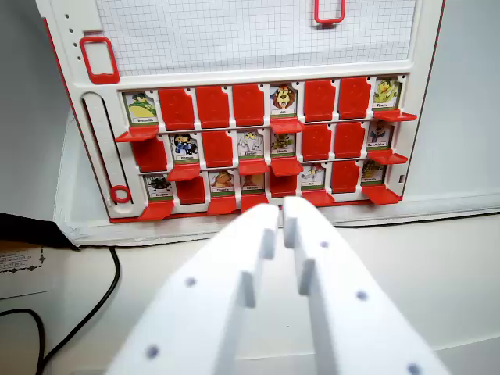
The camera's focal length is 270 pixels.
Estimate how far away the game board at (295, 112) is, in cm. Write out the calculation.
Physical span ≈ 30.9 cm
Opposite edges: (73, 112), (421, 112)
Span in the image = 421 - 73 = 348 px
Depth = focal length * physical span / span in the image = 270 * 30.9 / 348 = 24.0 cm
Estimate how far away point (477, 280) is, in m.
0.288
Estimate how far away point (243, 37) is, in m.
0.218
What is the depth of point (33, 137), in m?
0.262
